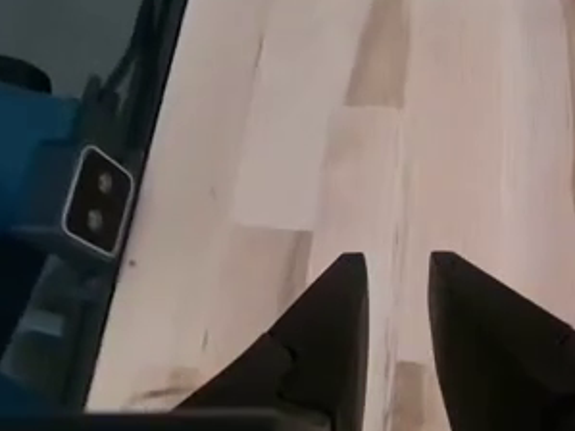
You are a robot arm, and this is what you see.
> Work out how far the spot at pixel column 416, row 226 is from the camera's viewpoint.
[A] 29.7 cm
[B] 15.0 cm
[A]
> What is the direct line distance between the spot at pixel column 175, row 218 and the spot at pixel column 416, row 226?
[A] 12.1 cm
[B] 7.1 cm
[A]
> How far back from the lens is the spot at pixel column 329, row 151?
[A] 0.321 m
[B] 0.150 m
[A]
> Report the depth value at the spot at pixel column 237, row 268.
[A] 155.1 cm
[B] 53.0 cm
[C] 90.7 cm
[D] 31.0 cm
[D]
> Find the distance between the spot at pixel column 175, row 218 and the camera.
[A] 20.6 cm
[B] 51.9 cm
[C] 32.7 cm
[C]
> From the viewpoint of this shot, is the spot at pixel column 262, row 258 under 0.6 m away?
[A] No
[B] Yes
[B]
